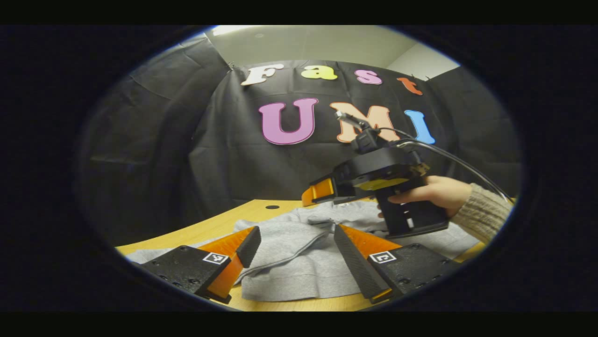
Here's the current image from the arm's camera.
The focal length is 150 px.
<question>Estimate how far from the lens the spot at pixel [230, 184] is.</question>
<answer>around 703 mm</answer>
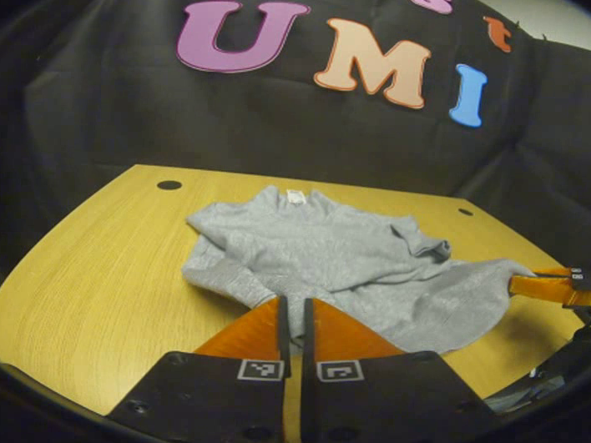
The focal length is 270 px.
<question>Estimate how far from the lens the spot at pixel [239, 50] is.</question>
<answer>around 477 mm</answer>
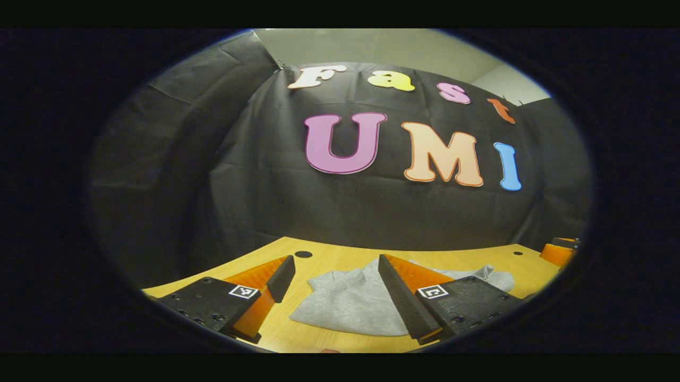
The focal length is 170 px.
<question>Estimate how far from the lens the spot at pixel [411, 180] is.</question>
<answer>around 527 mm</answer>
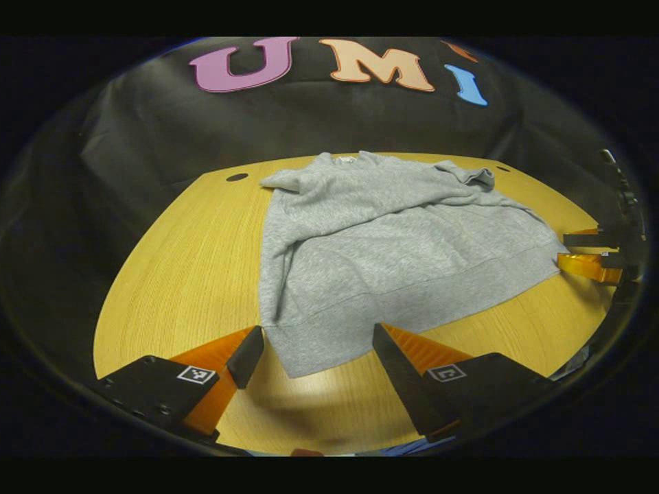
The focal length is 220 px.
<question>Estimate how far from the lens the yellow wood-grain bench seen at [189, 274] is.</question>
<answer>around 203 mm</answer>
